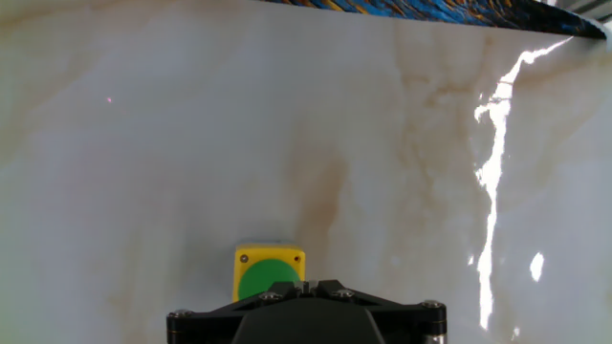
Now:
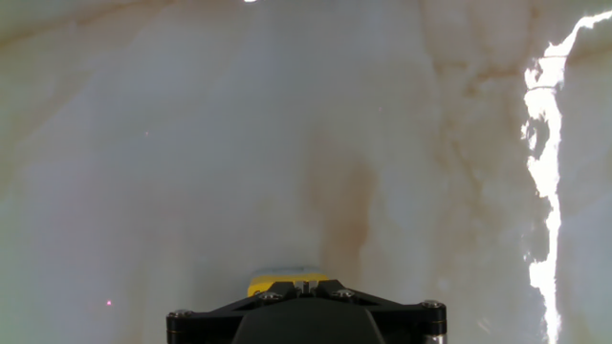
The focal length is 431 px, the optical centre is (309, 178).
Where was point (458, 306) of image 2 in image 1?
[405, 283]
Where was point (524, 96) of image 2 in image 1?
[474, 111]
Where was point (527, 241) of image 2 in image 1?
[467, 231]
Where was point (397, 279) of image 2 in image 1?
[358, 257]
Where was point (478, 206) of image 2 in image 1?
[430, 200]
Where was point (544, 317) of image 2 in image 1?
[480, 301]
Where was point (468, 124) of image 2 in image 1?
[426, 130]
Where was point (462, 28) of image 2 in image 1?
[428, 48]
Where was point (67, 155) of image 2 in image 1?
[75, 126]
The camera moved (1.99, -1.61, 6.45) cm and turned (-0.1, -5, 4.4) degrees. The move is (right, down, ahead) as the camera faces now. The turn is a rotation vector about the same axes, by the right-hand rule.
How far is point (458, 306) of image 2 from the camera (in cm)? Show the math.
Same point in image 1: (405, 283)
Lens distortion: small
With the camera's turn undone = (405, 283) rotated by (0.1, 5, -4.4) degrees = (453, 275)
Disparity in y = 275 - 306 = -31 px
Pixels from centre = 275 - 178 = 97 px
Depth = (focal length * move down - pixels from centre * move ahead) / disparity = (431 * (-1.61) - 97 * 6.45) / (-31) = (-693.91 - 625.65) / (-31) = -1319.56 / (-31) = 42.6 cm
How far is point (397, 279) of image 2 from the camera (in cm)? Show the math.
Same point in image 1: (358, 257)
Lens distortion: small
With the camera's turn undone = (358, 257) rotated by (0.1, 5, -4.4) degrees = (403, 252)
Disparity in y = 252 - 279 = -27 px
Pixels from centre = 252 - 178 = 74 px
Depth = (focal length * move down - pixels from centre * move ahead) / disparity = (431 * (-1.61) - 74 * 6.45) / (-27) = (-693.91 - 477.3) / (-27) = -1171.21 / (-27) = 43.4 cm
